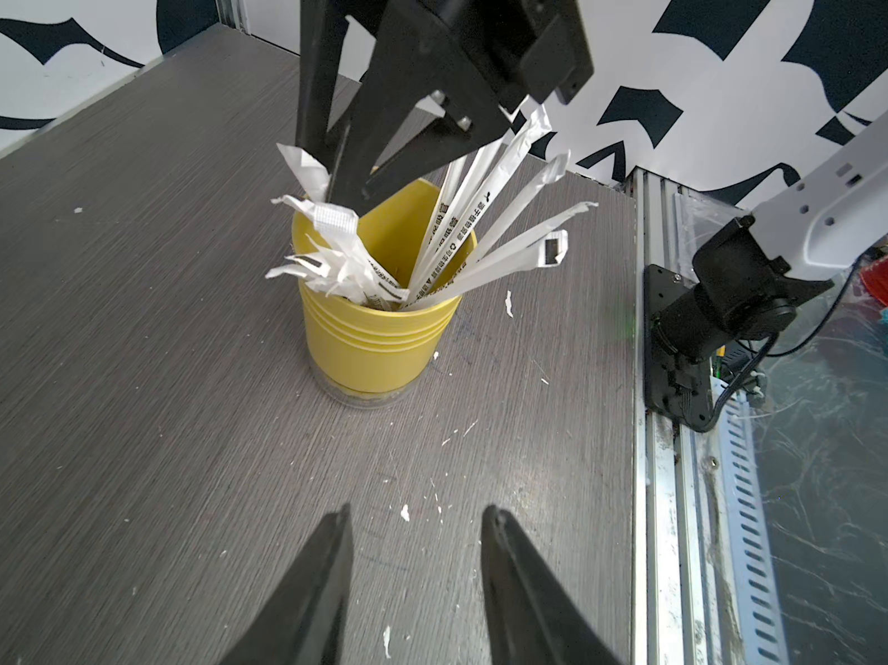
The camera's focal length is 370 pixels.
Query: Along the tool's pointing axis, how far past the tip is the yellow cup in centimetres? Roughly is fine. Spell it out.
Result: Fourteen centimetres
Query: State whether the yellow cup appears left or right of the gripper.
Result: Left
